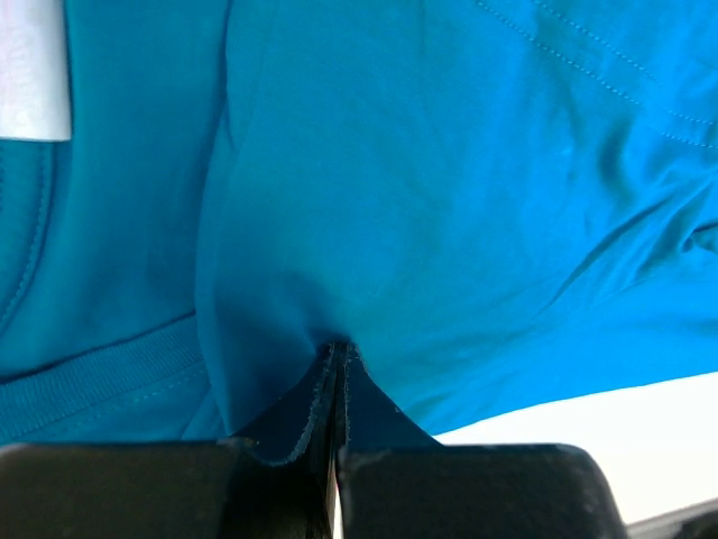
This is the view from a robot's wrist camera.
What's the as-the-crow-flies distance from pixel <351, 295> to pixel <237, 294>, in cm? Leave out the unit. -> 3.5
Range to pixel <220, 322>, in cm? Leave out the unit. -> 13.0
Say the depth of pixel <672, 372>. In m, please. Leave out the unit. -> 0.231
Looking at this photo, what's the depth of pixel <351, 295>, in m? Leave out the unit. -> 0.139
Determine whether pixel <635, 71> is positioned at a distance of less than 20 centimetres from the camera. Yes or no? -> yes
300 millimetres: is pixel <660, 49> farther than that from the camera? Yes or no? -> no
